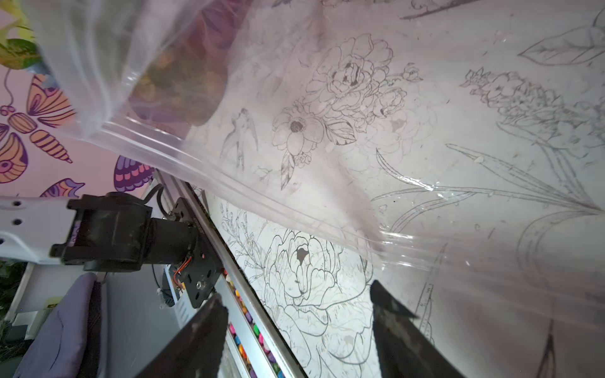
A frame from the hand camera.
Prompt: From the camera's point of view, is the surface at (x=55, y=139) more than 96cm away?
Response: no

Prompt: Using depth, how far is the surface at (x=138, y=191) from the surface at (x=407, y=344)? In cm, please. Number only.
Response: 68.9

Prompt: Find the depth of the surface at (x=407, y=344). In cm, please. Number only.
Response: 6.5

